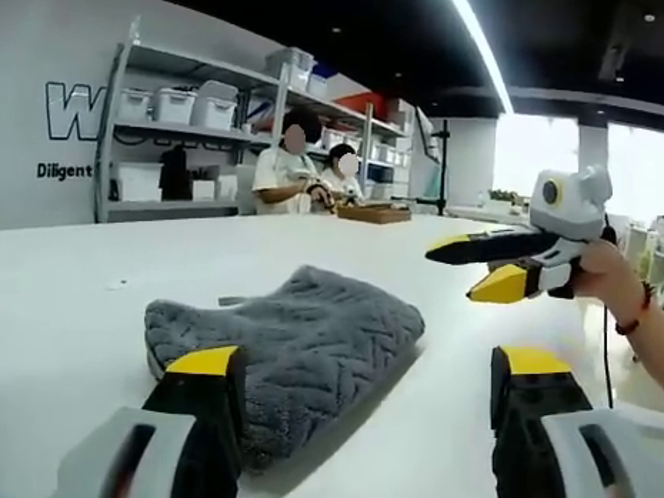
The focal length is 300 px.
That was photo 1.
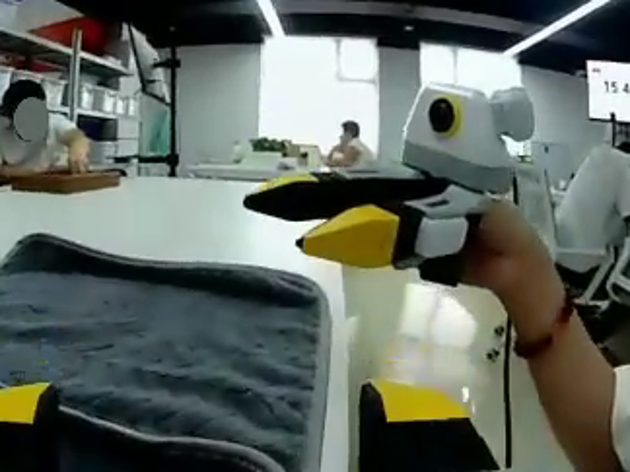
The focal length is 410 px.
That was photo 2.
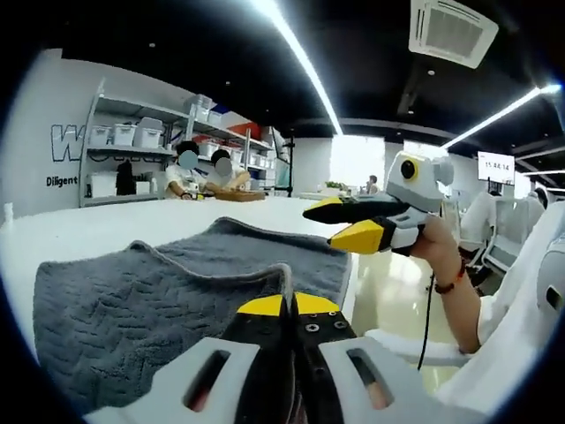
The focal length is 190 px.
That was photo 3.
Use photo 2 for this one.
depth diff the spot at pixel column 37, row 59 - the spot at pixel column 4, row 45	0.56 m
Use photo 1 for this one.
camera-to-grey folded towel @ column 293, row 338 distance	0.23 m
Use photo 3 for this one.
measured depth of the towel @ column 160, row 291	0.17 m
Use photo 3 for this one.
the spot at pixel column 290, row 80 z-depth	2.76 m
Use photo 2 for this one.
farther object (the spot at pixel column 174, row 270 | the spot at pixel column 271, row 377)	the spot at pixel column 174, row 270
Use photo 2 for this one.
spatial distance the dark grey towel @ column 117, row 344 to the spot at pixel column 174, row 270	0.15 m
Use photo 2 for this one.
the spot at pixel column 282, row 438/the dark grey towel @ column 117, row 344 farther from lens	the dark grey towel @ column 117, row 344
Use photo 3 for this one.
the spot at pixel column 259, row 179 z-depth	4.53 m
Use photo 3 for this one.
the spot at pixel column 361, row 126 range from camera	4.66 m
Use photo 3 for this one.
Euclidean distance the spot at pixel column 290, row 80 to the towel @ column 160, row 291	3.57 m
